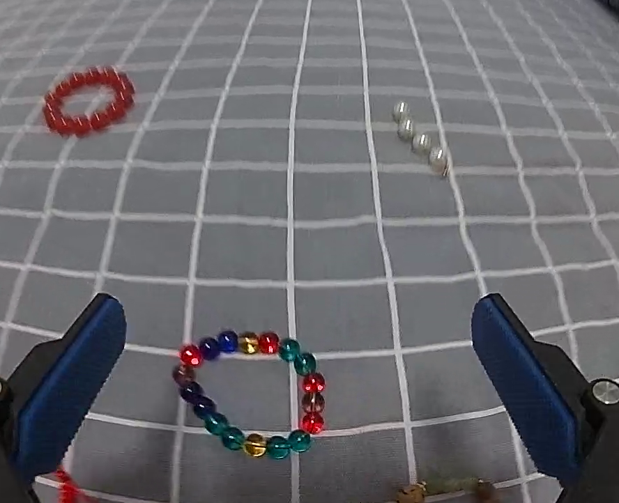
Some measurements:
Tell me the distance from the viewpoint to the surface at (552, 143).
Approx. 26.4 centimetres.

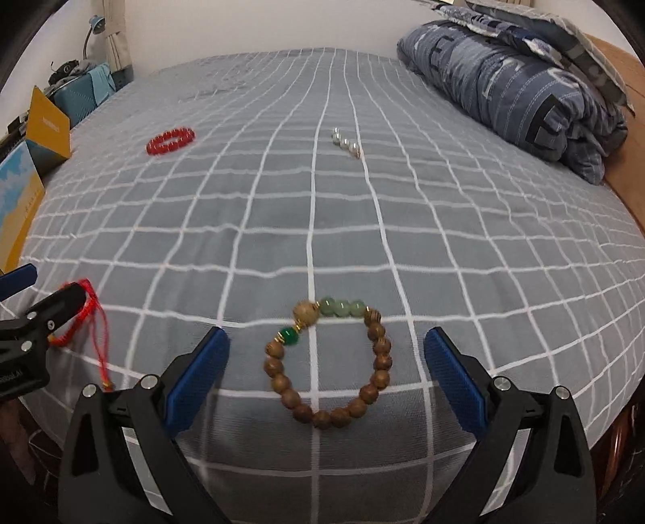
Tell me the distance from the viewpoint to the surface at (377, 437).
Approx. 8.3 centimetres.

